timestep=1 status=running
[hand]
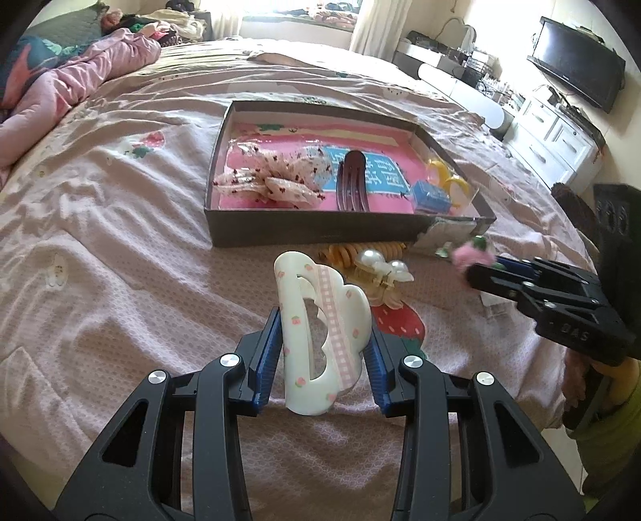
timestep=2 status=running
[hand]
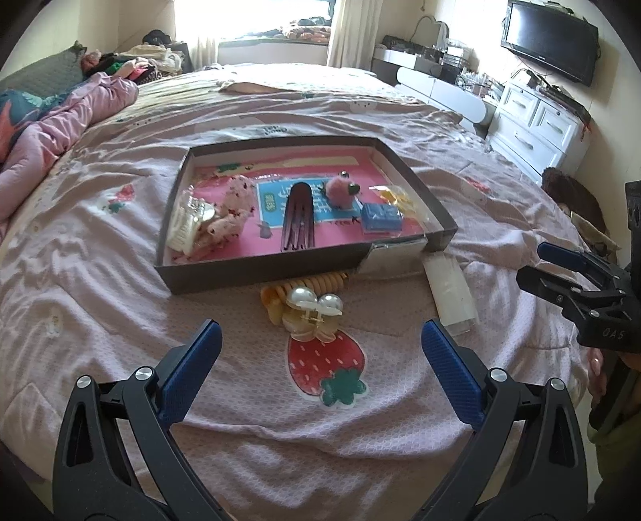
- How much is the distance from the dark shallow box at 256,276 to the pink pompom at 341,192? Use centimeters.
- ~14 cm.
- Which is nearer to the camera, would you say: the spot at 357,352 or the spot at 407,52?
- The spot at 357,352.
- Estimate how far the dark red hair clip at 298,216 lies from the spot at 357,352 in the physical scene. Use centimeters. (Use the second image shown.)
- ~15 cm.
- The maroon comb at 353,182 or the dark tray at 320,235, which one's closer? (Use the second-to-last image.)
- The dark tray.
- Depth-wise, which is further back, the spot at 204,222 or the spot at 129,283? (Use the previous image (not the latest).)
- The spot at 204,222.
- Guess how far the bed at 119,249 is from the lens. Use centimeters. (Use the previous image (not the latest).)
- ~15 cm.
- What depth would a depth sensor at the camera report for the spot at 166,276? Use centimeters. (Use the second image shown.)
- ~17 cm.
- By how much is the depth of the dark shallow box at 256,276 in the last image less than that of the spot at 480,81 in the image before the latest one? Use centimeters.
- 112 cm.
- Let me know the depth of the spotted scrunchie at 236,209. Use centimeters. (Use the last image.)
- ~22 cm.
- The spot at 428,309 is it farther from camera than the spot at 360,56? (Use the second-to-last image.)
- No.
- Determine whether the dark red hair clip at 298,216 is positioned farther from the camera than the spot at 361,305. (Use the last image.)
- Yes.
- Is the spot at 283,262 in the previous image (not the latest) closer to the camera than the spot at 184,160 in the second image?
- Yes.
